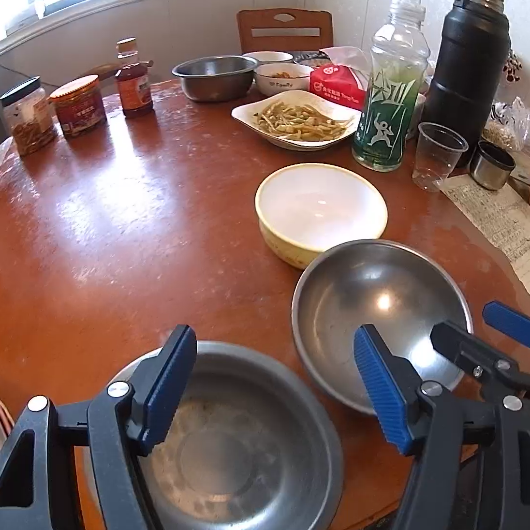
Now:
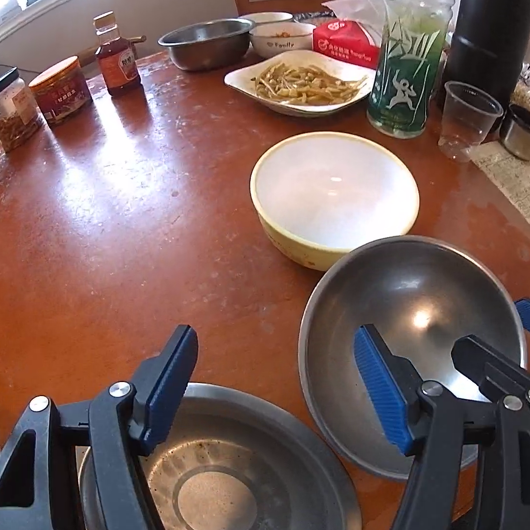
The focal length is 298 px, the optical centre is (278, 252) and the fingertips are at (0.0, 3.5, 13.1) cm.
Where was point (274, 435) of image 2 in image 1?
[270, 388]
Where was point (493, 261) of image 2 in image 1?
[455, 271]
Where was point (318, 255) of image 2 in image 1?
[308, 255]
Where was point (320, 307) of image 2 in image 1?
[305, 292]
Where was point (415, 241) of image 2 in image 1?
[382, 244]
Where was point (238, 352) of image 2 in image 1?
[239, 331]
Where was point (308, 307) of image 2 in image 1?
[296, 294]
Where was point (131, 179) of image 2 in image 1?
[148, 191]
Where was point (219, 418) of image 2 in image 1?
[222, 375]
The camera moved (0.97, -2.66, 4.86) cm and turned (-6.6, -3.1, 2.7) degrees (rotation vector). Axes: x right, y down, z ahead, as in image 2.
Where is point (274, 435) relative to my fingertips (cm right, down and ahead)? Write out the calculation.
Match in image 1: (270, 388)
Lens distortion: too large to triangulate
Estimated depth ≈ 12.3 cm
Right of the camera ≈ -0.2 cm
Down from the camera ≈ 8.8 cm
Offset = (right, down, depth) - fingertips = (-0.2, 8.8, 12.3) - (0.0, 3.5, 13.1) = (-0.2, 5.3, -0.8) cm
Between the fingers? no
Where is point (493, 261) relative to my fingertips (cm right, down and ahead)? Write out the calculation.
Match in image 1: (455, 271)
Lens distortion: significant, but it mostly cancels in the depth
With the camera's turn undone = (455, 271) rotated by (6.6, 3.1, -2.7) degrees = (478, 228)
Parallax in y = 228 - 261 = -33 px
Pixels from centre = 228 - 252 = -24 px
Depth = (focal length · move down - pixels from centre · move ahead) / parallax = (298 · (-2.66) - (-24) · 4.86) / (-33) = (-792.68 - (-116.64)) / (-33) = -676.04 / (-33) = 20.5 cm
Right of the camera ≈ 18.4 cm
Down from the camera ≈ 0.8 cm
Offset = (right, down, depth) - fingertips = (18.4, 0.8, 20.5) - (0.0, 3.5, 13.1) = (18.4, -2.7, 7.4) cm
Between the fingers? no
